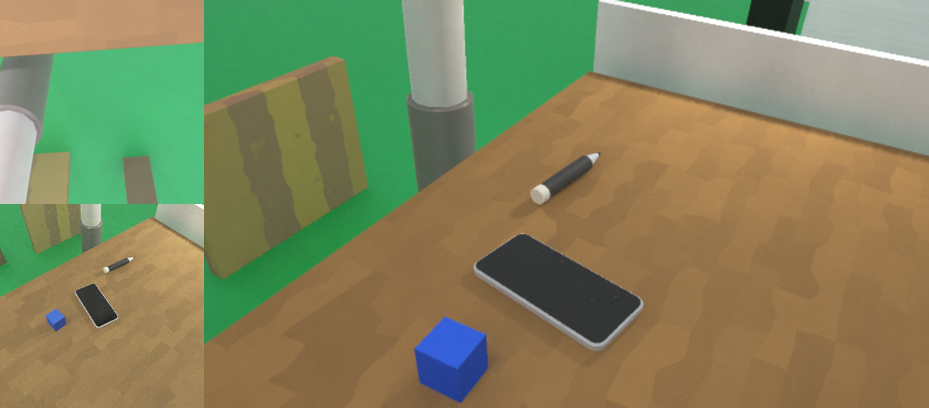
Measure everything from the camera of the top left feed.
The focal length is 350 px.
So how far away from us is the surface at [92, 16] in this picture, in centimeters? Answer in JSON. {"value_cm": 40.9}
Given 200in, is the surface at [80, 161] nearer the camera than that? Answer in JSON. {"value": true}
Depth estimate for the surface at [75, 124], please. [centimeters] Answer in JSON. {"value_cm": 161.0}
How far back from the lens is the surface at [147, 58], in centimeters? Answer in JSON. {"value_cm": 140.0}
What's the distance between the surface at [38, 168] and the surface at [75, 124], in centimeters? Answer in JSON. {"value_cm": 27.2}
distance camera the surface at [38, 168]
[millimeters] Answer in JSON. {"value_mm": 1644}
